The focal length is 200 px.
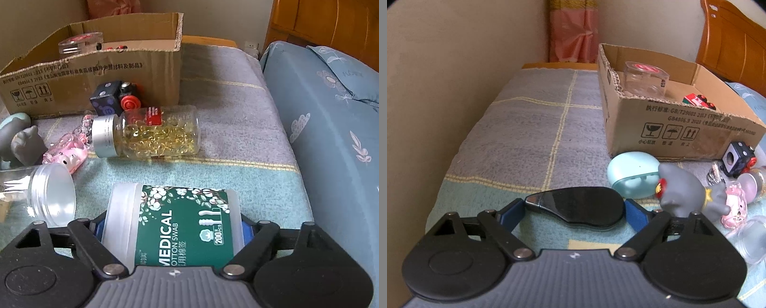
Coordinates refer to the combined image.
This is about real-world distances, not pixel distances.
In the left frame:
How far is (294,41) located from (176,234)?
44.30 inches

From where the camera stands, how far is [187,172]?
0.601 ft

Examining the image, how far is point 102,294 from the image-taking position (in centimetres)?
3.9

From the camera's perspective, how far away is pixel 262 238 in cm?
7.9

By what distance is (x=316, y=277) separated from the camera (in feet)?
0.142

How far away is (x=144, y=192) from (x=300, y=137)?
624mm

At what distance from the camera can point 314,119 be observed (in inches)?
20.50

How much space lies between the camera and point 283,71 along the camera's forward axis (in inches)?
28.92

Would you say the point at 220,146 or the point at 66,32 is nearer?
the point at 220,146

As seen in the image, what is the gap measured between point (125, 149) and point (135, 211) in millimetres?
79

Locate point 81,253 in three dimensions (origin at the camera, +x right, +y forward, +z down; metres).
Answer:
(-0.040, 0.062, 0.037)

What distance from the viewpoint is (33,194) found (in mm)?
105

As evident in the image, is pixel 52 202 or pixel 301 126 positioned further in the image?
pixel 301 126

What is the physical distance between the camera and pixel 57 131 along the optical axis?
0.207 metres

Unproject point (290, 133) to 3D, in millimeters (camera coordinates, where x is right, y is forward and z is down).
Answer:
(358, 658, -77)

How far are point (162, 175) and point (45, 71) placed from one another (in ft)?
0.568

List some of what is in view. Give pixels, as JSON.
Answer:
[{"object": "blue floral pillow", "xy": [346, 74]}, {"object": "carved orange wooden headboard", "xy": [337, 16]}]

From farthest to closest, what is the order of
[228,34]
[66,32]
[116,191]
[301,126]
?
1. [228,34]
2. [301,126]
3. [66,32]
4. [116,191]
